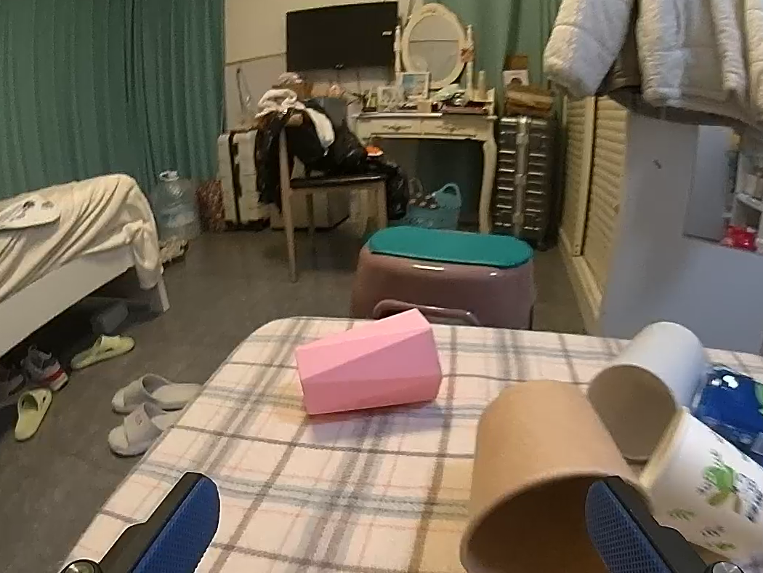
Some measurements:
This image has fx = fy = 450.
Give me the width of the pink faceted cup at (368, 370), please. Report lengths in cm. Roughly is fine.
6
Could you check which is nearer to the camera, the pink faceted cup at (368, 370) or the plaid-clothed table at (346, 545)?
plaid-clothed table
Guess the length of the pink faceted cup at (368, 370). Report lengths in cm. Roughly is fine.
10
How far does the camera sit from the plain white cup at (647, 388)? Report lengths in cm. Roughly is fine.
25
